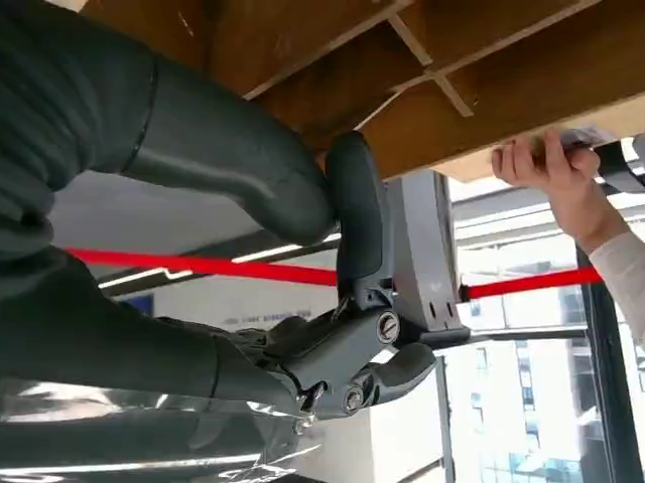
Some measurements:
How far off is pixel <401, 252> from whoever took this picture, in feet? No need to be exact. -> 4
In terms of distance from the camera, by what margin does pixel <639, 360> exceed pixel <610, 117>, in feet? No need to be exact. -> 8
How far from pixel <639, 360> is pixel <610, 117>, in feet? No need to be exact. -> 10
